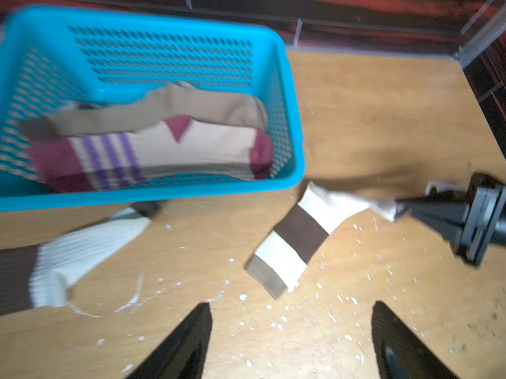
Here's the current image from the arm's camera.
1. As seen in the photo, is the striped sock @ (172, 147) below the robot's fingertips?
no
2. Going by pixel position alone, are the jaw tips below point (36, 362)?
no
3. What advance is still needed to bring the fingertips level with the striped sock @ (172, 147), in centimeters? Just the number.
25.6
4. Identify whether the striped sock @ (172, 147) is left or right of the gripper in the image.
left
